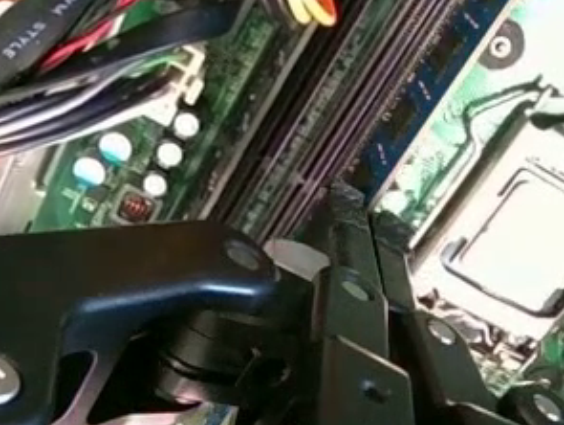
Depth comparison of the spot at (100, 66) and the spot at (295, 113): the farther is the spot at (295, 113).
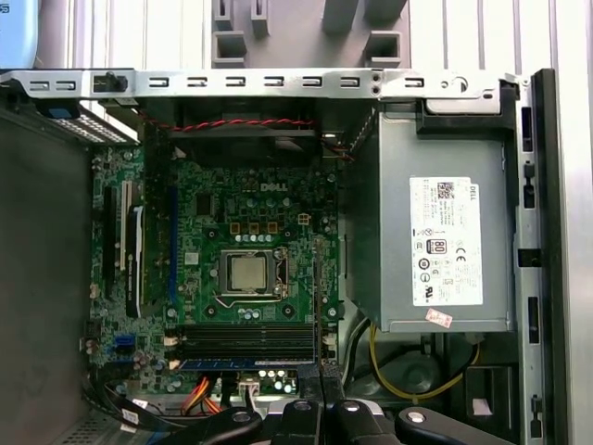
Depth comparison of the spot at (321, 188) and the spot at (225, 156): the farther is the spot at (321, 188).
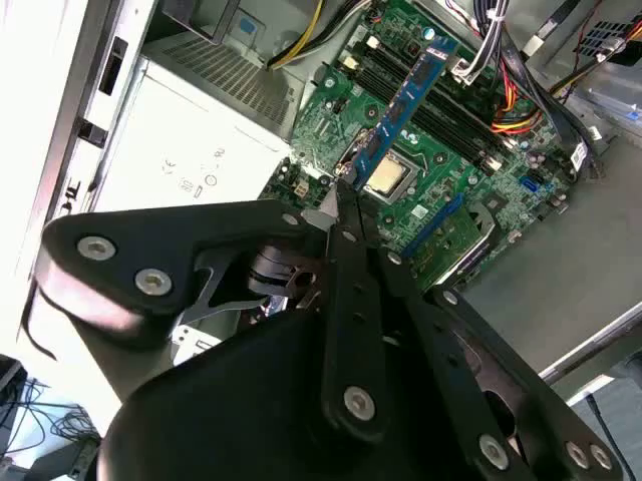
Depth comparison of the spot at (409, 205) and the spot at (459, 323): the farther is the spot at (409, 205).
